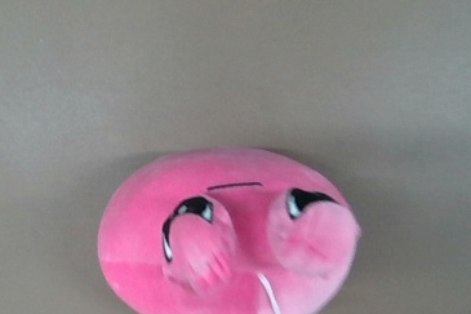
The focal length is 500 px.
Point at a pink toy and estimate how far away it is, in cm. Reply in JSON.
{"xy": [227, 244], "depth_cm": 26.8}
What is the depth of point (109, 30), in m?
0.42
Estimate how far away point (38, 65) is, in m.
0.42
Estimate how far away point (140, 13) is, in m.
0.42
